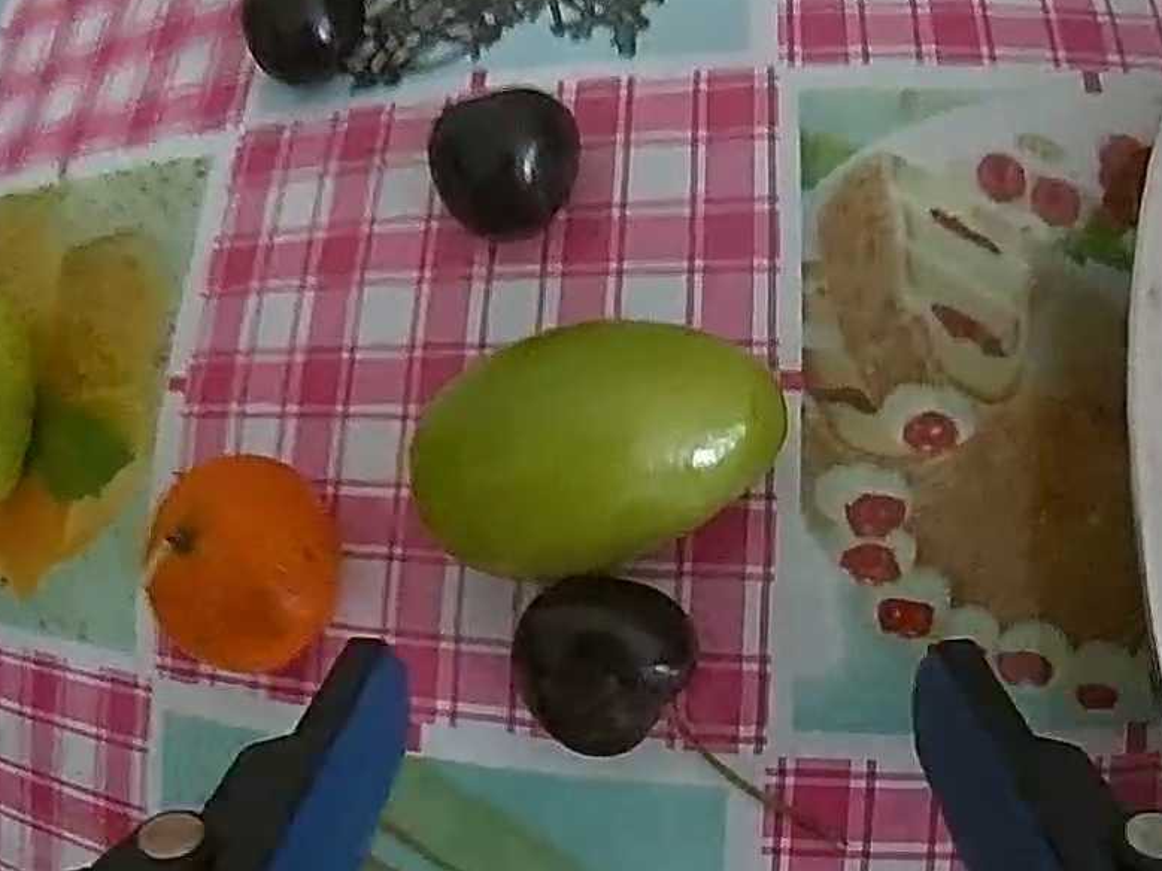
Which has fewer pixel columns between it and the image's right edge: the mandarin @ x=242, y=563 or the dark plum? The dark plum.
After rotating the photo 90 degrees counterclockwise, is the dark plum lower or higher than the mandarin @ x=242, y=563? Higher.
